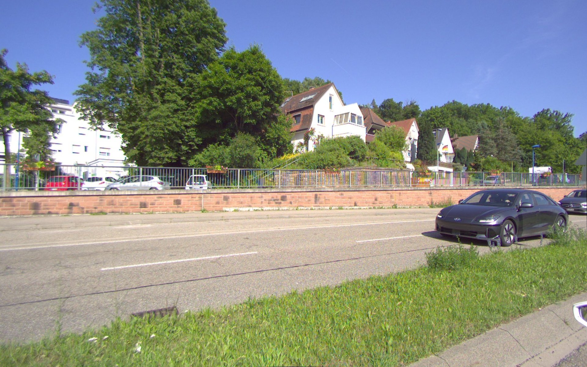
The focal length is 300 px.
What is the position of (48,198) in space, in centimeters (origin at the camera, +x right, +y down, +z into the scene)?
(-982, 48, 1194)

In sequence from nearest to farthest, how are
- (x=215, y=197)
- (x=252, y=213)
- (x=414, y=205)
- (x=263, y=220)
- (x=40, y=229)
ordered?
(x=40, y=229) < (x=263, y=220) < (x=252, y=213) < (x=215, y=197) < (x=414, y=205)

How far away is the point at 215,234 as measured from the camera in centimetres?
880

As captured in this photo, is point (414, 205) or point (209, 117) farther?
point (209, 117)

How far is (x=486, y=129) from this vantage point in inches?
2815

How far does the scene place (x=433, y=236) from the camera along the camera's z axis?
8.82m

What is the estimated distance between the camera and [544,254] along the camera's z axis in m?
5.63

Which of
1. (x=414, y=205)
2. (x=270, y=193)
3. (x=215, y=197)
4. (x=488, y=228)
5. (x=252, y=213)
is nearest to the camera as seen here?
(x=488, y=228)

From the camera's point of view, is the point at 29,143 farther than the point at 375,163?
Yes

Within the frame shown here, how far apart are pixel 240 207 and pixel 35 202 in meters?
8.28

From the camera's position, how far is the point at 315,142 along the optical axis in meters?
26.4

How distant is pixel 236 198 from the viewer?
1565cm

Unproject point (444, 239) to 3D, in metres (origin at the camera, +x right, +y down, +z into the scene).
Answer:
(4.11, 1.44, 8.30)

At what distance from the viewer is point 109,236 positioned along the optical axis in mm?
8126

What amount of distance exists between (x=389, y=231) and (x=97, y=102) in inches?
1045

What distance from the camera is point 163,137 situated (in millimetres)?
26285

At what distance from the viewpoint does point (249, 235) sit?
8.61 metres

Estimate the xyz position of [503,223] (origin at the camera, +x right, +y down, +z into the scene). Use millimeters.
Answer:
(5600, 970, 8092)

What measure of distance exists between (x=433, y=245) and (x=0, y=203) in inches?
588

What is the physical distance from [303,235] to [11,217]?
33.9 ft

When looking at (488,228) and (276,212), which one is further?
(276,212)

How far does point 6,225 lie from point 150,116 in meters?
18.0

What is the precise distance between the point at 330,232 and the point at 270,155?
867 inches
